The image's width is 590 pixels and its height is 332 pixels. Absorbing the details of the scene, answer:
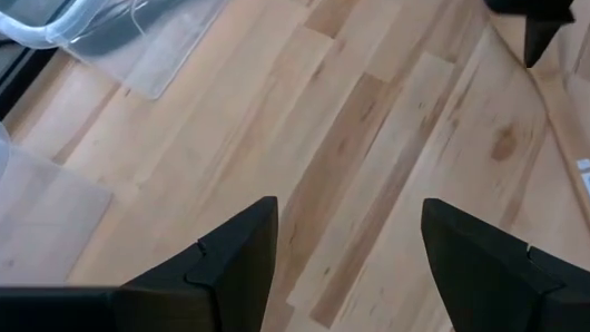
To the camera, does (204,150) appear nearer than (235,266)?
No

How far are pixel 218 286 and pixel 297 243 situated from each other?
0.28 meters

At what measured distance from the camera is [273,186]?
0.35 meters

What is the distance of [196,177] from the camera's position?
14.19 inches

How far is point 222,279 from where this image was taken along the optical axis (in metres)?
0.06

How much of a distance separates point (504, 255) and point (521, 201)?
30.0cm

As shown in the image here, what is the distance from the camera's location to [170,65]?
1.302ft

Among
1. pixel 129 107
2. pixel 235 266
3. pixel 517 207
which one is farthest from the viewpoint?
pixel 129 107

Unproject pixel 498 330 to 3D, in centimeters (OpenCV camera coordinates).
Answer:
(3.8, 3.1, 6.6)

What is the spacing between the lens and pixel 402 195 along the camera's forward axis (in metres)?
0.33

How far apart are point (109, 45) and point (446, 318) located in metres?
0.44

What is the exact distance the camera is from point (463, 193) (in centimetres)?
32.5

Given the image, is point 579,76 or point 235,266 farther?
point 579,76

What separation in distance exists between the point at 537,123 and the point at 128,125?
411 millimetres

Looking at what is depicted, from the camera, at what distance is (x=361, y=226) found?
1.081 feet

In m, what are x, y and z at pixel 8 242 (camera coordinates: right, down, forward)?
(-0.280, 0.074, 0.367)

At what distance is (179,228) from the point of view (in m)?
0.35

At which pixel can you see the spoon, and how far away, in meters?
(580, 169), 0.311 meters
